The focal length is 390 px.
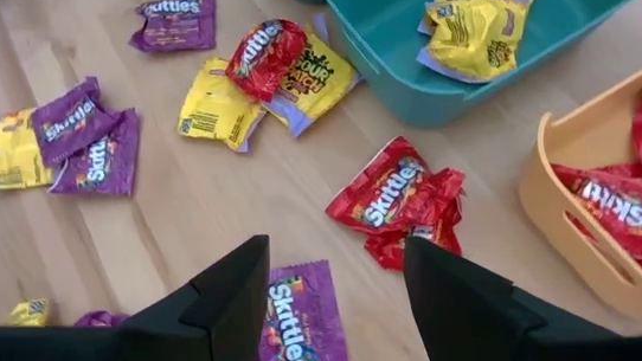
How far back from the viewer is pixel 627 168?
269mm

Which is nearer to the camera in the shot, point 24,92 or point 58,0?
point 24,92

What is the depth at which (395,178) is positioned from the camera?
0.27 meters

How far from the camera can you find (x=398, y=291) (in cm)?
26.8

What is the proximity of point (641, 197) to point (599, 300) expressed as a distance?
0.229 feet

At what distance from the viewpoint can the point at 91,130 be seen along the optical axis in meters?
0.33

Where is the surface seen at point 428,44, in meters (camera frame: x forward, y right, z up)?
(0.314, 0.086, 0.110)

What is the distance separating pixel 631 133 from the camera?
0.917 ft

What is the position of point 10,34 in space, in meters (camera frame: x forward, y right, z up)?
(0.400, -0.343, 0.161)

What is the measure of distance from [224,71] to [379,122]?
0.15 meters

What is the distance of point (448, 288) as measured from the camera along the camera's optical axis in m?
0.08

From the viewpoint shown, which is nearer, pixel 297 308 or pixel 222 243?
pixel 297 308

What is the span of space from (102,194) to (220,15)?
20.2 centimetres

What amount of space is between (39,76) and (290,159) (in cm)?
28.6

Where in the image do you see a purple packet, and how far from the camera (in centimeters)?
[301,320], 26.0 centimeters

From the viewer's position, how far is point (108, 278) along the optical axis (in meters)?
0.29

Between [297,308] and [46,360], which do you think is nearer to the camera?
[46,360]

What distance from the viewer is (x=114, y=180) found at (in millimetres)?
314
